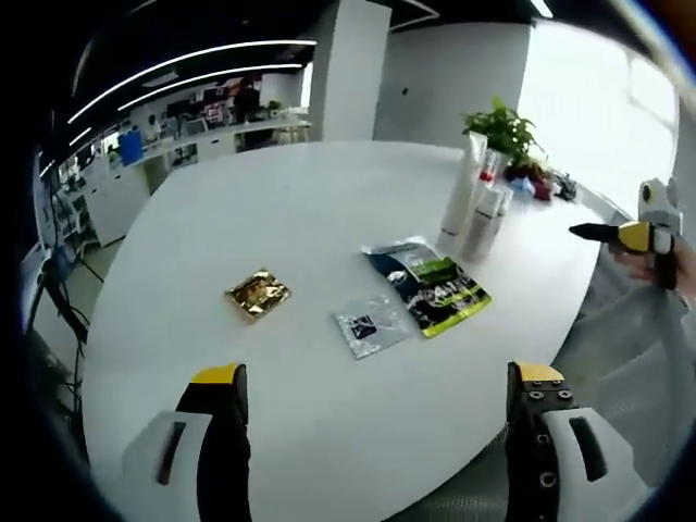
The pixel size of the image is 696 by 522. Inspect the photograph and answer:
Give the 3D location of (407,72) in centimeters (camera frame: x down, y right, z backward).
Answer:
(-267.9, 49.8, -227.9)

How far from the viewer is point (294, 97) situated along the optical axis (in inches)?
171.27

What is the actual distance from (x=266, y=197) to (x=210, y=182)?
0.273 m

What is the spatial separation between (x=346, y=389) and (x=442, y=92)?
3090mm

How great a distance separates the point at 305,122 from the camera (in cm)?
207.9

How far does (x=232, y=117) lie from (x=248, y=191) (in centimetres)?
396.5

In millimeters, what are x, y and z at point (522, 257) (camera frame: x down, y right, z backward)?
(-20, 290, -372)

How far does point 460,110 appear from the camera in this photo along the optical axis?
2063mm

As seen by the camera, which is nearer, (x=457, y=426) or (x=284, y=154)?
(x=457, y=426)

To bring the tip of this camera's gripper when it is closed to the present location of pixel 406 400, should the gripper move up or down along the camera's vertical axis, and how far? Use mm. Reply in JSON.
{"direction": "down", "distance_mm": 62}

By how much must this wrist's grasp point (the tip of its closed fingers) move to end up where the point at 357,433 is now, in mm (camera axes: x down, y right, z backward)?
(78, -8, -21)

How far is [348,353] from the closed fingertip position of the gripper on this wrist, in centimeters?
8.5

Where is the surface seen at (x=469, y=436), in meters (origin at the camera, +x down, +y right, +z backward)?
(0.143, 0.084, -0.144)

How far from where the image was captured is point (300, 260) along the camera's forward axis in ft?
0.966

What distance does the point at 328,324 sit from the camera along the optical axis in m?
0.225

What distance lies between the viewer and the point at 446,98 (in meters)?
2.113

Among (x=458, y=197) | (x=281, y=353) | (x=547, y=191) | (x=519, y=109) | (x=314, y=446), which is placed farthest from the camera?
(x=519, y=109)

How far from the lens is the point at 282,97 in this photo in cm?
422.5

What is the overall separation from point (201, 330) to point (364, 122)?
2976 millimetres

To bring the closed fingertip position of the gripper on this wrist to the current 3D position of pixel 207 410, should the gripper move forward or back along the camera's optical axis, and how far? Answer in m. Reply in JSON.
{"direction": "back", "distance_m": 0.067}

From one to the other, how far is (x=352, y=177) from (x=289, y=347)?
48.8 cm

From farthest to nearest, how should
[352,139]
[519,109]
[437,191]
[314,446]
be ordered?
[352,139] → [519,109] → [437,191] → [314,446]

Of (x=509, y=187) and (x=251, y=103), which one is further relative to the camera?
(x=251, y=103)

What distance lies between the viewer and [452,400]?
17.1cm

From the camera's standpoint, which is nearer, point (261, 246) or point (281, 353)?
point (281, 353)

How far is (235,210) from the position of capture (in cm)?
38.7

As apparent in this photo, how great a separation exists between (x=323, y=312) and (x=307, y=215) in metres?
0.216
